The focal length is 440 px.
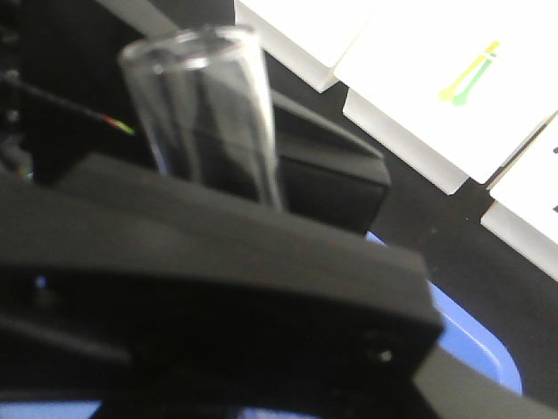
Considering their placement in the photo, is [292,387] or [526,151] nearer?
[292,387]

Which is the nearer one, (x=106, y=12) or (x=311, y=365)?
(x=311, y=365)

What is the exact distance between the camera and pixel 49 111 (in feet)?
0.34

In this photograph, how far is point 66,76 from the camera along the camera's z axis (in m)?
0.10

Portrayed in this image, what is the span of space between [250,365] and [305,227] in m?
0.02

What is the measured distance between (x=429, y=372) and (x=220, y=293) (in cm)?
3.7

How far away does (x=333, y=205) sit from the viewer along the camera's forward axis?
0.333 ft

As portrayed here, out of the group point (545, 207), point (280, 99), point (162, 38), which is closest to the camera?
point (162, 38)

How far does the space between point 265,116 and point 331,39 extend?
0.35 metres

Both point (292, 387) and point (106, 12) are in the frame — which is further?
point (106, 12)

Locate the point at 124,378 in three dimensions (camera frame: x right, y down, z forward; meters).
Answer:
(-0.021, 0.023, 0.061)

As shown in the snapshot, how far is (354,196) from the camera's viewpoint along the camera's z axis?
10.0 centimetres

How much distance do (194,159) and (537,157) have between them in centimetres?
34.0

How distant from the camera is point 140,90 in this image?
8.1 cm

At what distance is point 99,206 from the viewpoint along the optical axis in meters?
0.05

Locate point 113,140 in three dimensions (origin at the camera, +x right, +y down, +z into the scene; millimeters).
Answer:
(-38, -16, 102)

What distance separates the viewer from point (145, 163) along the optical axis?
0.10 m

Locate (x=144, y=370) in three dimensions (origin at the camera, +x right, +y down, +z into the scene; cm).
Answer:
(-1.8, 2.2, 6.1)

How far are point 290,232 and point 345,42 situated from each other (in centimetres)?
38.1

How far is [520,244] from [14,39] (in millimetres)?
359

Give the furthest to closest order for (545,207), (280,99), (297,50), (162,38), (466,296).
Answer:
(297,50) > (466,296) > (545,207) > (280,99) > (162,38)

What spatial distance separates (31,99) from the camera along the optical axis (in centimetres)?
10.1

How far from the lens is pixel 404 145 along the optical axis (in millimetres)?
379
